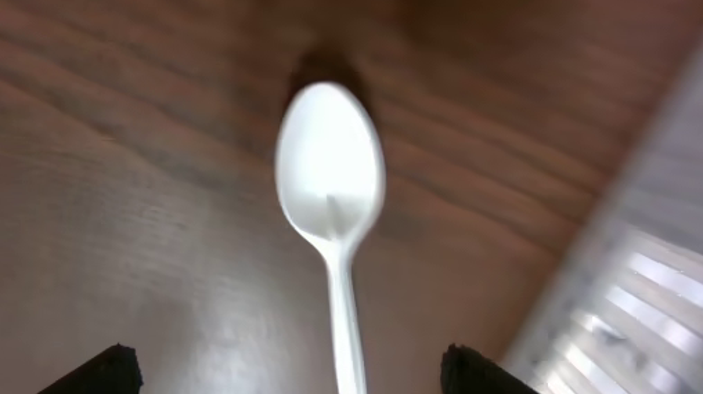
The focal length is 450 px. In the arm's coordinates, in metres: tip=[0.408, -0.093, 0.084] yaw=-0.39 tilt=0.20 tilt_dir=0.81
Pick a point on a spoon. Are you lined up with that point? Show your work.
Spoon: at (334, 226)
Spot straight below the gripper: (267, 238)
Gap right in the picture ≈ 0.025 m
Gap up in the picture ≈ 0.007 m
Picture right, in the arm's axes = (cos(yaw), sin(yaw)) = (cos(-0.39), sin(-0.39)) = (0.925, -0.380)
Picture up, in the arm's axes = (-sin(yaw), cos(yaw)) = (0.380, 0.925)
Move = gap right × picture right + gap up × picture up = 0.025 × (0.925, -0.380) + 0.007 × (0.380, 0.925) = (0.026, -0.003) m
New position = tip + move = (0.408, -0.093) + (0.026, -0.003) = (0.434, -0.096) m
Distance to move = √(0.026² + (-0.003)²) = 0.026 m
Lined up (within 0.02 m)? 0.026 ≥ 0.02, so no
